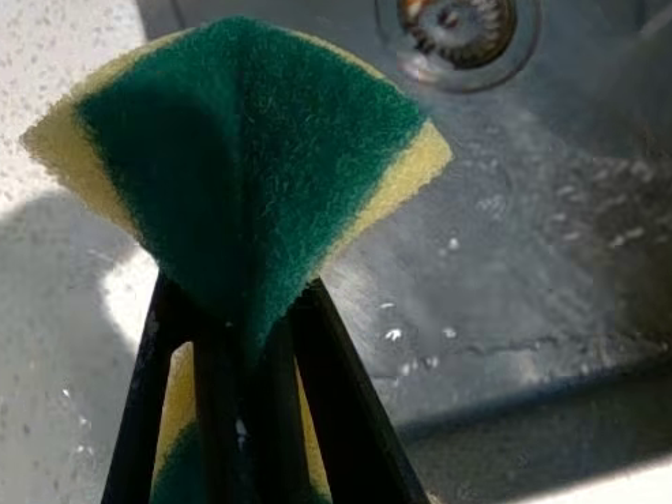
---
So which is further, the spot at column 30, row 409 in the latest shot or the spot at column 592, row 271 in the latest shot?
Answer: the spot at column 592, row 271 in the latest shot
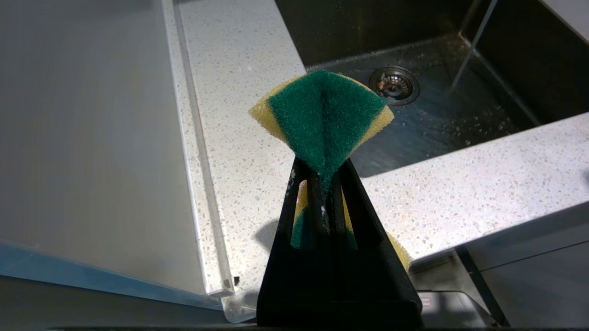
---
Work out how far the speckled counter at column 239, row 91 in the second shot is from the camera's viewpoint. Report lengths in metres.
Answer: 0.403 meters
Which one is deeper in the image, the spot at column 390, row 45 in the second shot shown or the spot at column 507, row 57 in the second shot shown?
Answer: the spot at column 390, row 45 in the second shot shown
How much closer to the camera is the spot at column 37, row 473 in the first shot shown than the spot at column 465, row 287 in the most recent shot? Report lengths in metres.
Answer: 0.682 meters
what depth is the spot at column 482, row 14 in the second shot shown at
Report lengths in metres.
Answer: 0.682 meters
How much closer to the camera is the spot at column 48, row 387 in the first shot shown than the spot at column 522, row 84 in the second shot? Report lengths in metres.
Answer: 0.303 meters
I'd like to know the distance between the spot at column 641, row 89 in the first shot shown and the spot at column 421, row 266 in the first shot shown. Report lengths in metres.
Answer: 0.204 meters
